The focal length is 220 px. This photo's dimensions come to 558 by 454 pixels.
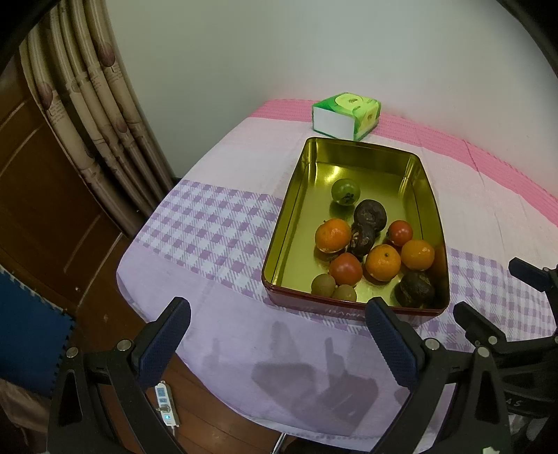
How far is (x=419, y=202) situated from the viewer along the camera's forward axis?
0.823ft

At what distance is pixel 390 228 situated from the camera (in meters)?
0.22

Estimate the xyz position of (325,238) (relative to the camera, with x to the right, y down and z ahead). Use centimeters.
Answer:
(4.8, 0.1, 21.5)

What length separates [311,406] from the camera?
150 mm

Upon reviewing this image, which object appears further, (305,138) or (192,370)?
(305,138)

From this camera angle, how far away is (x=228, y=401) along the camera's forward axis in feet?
0.54

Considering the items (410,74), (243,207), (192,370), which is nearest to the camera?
(192,370)

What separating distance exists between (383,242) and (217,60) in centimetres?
67.5

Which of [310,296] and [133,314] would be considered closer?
[310,296]

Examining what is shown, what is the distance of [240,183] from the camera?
32.4 cm

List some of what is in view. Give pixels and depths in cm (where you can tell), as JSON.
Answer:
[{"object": "red tomato", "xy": [345, 268], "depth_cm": 19.8}, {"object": "patterned curtain", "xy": [94, 115]}, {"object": "green fruit", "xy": [345, 191], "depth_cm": 25.2}, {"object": "white power strip", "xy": [166, 407], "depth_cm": 50.8}, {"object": "rectangular gold-lined tin", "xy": [300, 196], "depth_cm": 28.9}, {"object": "dark wrinkled fruit", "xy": [417, 288], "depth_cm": 17.3}]

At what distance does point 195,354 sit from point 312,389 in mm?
122

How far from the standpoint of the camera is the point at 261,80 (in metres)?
0.51

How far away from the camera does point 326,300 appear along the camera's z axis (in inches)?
6.53

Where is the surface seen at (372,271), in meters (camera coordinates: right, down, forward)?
(0.096, 0.034, 0.201)

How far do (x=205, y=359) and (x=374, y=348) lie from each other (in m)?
0.17

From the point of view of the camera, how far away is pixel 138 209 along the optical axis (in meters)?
0.94

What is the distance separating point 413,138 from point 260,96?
0.45m
